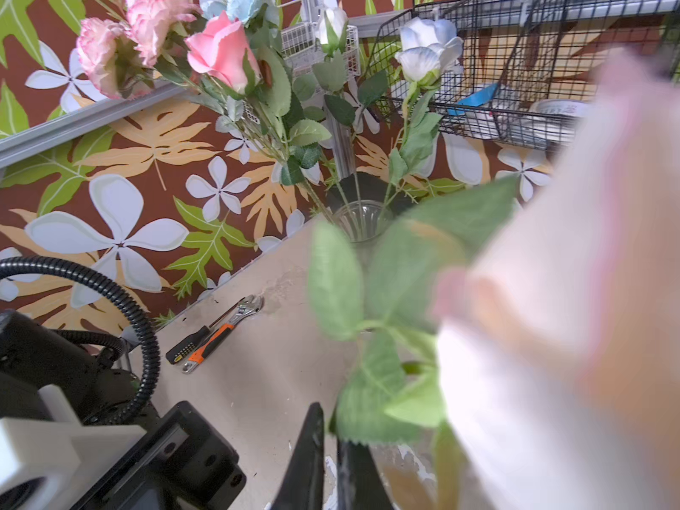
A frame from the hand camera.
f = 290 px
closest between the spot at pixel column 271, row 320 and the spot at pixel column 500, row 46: the spot at pixel column 500, row 46
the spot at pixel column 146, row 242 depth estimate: 611 millimeters
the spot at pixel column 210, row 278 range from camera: 753 millimeters
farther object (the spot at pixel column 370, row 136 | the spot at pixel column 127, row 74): the spot at pixel column 370, row 136
